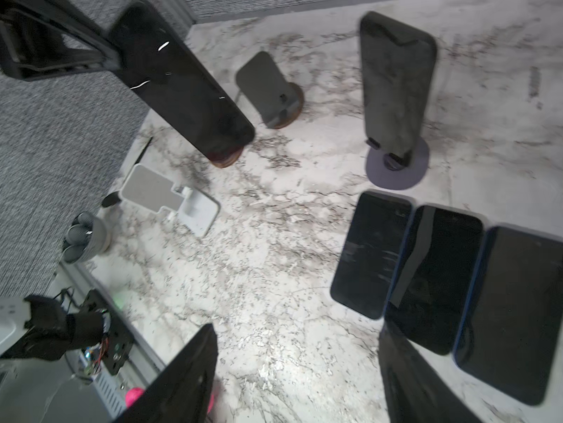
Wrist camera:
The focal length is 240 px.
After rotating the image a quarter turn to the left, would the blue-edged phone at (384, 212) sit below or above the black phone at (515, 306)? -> below
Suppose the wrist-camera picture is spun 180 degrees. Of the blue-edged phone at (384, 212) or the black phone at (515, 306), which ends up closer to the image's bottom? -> the blue-edged phone
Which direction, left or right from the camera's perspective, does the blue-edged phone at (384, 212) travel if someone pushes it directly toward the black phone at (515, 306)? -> right
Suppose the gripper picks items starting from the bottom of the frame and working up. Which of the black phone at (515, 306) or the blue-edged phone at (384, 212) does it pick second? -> the blue-edged phone
